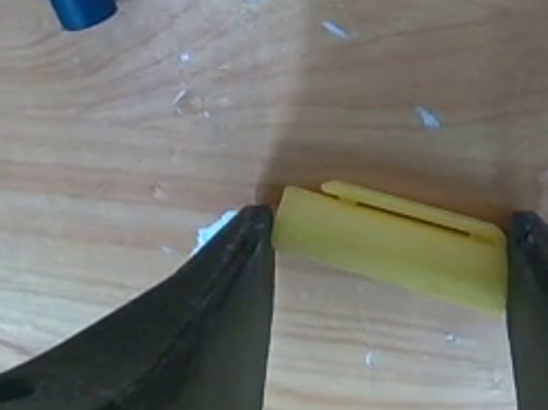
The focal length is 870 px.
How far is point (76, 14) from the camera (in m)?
0.127
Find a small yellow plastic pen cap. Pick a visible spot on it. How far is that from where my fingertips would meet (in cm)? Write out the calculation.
Where the fingertips would meet: at (362, 230), depth ≈ 14.9 cm
Small yellow plastic pen cap: at (402, 244), depth ≈ 14.7 cm
Forward = object depth - fingertip depth = 14.7 - 14.9 = -0.2 cm
Right of the fingertips ≈ 0.7 cm
Down from the fingertips ≈ 0.2 cm
Straight-line distance = sqrt(forward^2 + right^2 + down^2) = sqrt((-0.2)^2 + 0.7^2 + 0.2^2) = 0.8 cm
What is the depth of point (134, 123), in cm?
14.5
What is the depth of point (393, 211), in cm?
14.9
